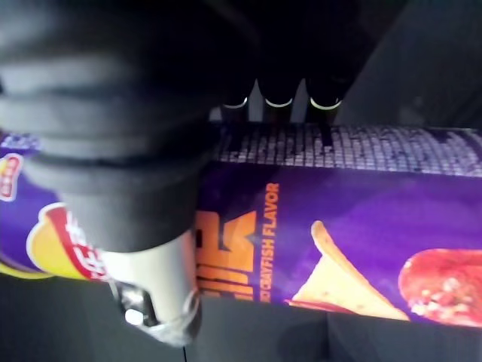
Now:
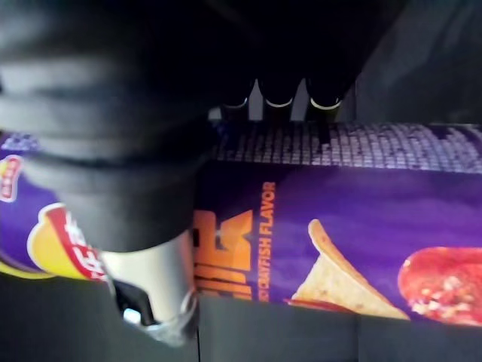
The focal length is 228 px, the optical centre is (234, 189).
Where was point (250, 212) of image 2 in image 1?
moved
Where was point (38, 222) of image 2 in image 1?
moved
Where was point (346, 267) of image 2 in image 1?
moved
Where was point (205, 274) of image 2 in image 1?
moved
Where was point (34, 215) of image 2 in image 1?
moved
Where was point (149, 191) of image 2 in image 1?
on the gripper
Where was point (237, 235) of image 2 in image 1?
moved
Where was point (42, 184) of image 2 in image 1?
on the gripper
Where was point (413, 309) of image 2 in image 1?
on the gripper
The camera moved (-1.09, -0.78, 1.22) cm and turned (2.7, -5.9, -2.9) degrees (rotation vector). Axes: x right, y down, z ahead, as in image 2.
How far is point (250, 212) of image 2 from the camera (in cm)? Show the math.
Same point in image 1: it moved, so can't triangulate
Estimated depth: about 7.4 cm
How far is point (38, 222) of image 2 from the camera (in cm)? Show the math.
Same point in image 1: it moved, so can't triangulate
Estimated depth: about 8.5 cm
